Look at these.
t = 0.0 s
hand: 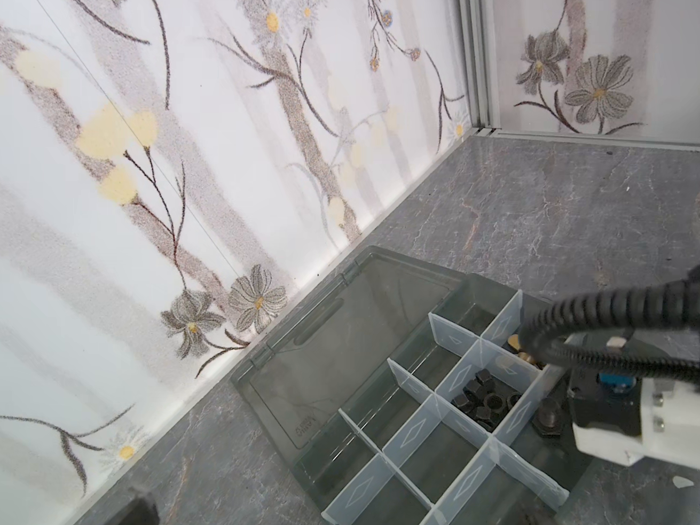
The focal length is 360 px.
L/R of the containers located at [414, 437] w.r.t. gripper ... Right
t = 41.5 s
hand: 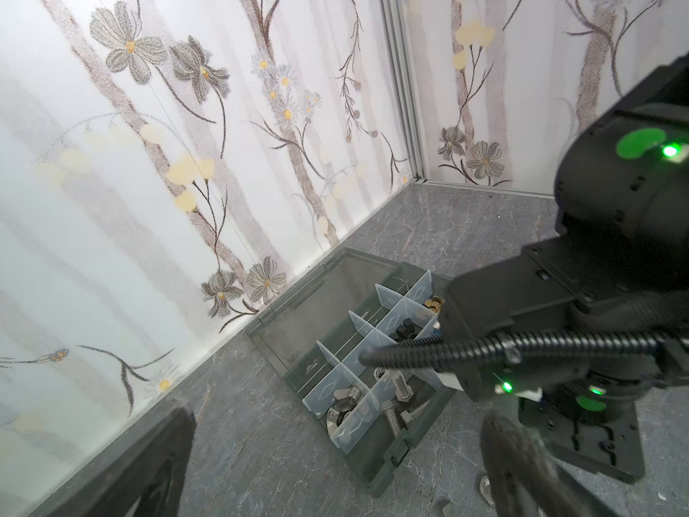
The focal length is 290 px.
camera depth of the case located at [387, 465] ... 0.324 m
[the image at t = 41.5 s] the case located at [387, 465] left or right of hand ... Right
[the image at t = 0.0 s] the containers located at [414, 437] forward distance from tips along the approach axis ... 0.198 m
